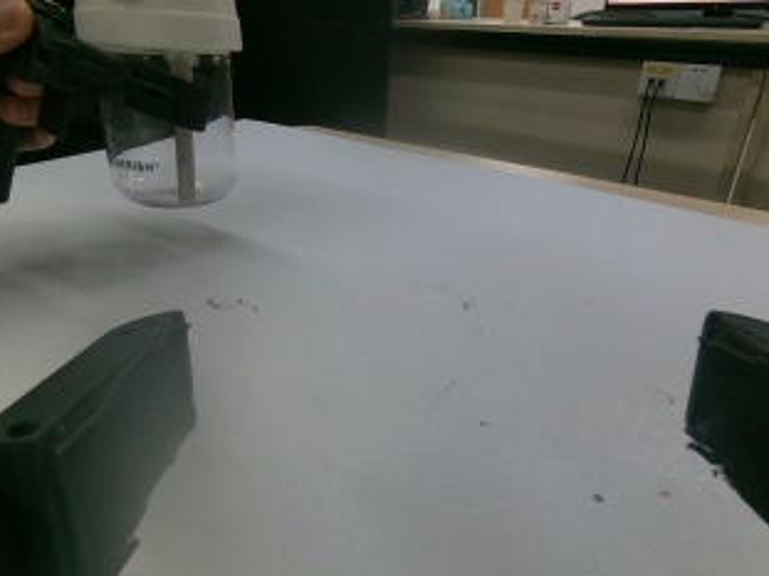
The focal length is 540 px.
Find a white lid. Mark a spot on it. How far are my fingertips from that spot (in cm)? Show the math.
Where the fingertips would meet: at (432, 327), depth ≈ 11.2 cm
White lid: at (129, 25), depth ≈ 25.6 cm
Forward = object depth - fingertip depth = 25.6 - 11.2 = 14.4 cm
Right of the fingertips ≈ -13.3 cm
Down from the fingertips ≈ -13.6 cm
Total distance = √(forward² + right² + down²) = √(14.4² + (-13.3)² + (-13.6)²) = 23.9 cm
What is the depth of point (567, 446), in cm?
19.0
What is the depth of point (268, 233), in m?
0.361
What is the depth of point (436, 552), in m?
0.155
